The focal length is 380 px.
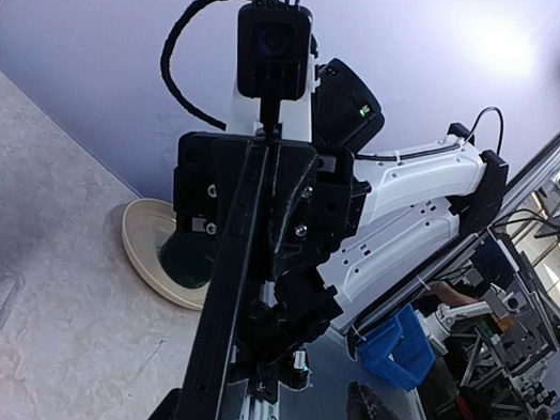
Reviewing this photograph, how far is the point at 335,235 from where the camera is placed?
21.5 centimetres

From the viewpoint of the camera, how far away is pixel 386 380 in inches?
30.12

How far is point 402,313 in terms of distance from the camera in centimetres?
91.0

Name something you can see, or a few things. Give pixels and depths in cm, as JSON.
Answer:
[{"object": "beige plate", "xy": [148, 268], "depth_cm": 46.9}]

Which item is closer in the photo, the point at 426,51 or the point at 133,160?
the point at 426,51

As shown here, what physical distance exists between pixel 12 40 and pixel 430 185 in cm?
76.3

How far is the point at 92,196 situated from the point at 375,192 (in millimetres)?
382

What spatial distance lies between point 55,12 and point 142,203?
0.408 m

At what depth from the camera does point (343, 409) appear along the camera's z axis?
0.567 m

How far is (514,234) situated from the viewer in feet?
2.163

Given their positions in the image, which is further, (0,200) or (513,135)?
(513,135)

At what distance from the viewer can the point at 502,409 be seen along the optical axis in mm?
2510

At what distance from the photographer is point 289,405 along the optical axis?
0.478 metres

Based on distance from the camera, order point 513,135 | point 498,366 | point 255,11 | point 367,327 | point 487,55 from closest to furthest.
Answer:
1. point 255,11
2. point 487,55
3. point 513,135
4. point 367,327
5. point 498,366

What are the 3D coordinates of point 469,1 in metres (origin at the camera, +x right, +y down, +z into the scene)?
(0.335, -0.365, 0.536)

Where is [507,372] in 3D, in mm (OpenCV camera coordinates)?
(2108, 1478, 2828)

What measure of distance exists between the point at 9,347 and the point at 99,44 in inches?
20.60

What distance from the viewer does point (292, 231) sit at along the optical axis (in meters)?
0.194
